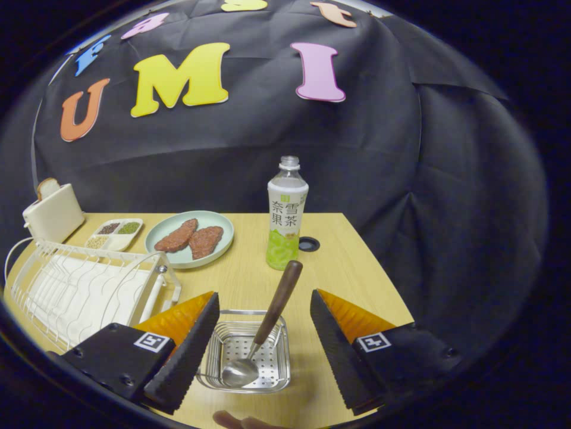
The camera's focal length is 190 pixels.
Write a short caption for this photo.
Robot gripper over a kitchen-themed tabletop
Relative to the drink bottle seen at x=286, y=214, how far back does the wooden counter seen at x=351, y=268 sit, in m? A rough figure will do. Answer in a sentence.
The wooden counter seen at x=351, y=268 is 0.07 meters farther back.
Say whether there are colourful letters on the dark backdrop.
Yes, there are
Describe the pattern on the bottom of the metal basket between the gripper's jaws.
Rows of small round holes
What is the distance between the camera and the spoon seen at x=262, y=333, in m? A rough figure will do. Answer in a sentence.
I'd estimate 0.12 meters.
